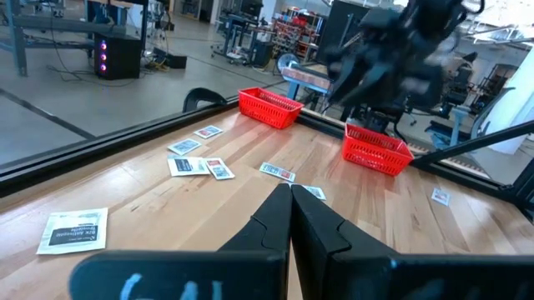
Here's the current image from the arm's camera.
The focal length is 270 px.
[INFO] gap fingertips the dark label at <65, 236>: 10.0 inches
